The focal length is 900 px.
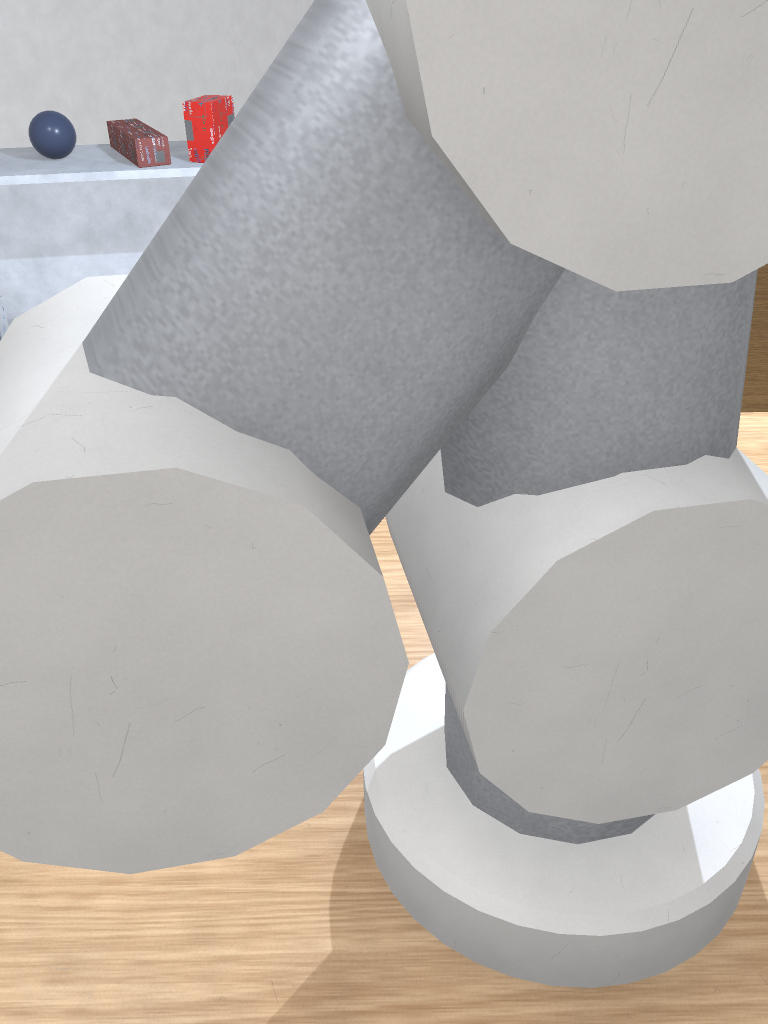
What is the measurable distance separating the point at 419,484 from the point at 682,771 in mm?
110

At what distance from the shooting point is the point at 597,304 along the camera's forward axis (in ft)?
0.63

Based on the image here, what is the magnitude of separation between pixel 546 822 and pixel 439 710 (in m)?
0.07

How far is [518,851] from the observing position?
11.24 inches

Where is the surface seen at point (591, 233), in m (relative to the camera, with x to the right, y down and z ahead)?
(0.038, -0.051, 0.164)

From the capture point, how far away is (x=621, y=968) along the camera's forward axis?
27.5 centimetres

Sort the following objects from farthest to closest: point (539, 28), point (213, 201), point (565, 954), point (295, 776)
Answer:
point (565, 954) → point (295, 776) → point (213, 201) → point (539, 28)

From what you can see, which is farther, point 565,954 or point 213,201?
point 565,954

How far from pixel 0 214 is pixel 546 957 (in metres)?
1.52

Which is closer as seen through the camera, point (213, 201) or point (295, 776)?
point (213, 201)

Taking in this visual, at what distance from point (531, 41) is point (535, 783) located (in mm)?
177

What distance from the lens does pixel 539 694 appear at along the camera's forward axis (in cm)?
22.3

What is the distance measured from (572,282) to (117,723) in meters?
0.13

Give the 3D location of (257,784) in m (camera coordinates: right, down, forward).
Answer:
(-0.028, 0.061, 0.201)

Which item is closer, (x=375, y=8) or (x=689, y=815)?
(x=375, y=8)

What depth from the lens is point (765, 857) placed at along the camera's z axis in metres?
0.32

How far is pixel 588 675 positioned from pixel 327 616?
78 mm

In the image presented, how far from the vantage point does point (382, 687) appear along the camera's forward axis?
19.3 cm

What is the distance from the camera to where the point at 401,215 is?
168mm

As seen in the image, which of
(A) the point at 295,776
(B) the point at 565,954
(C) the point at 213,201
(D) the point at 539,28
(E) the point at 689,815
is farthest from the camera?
(E) the point at 689,815

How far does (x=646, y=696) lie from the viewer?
231 millimetres

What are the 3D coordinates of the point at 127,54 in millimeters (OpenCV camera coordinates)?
(-889, -1585, 3124)

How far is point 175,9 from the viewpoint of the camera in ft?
10.55
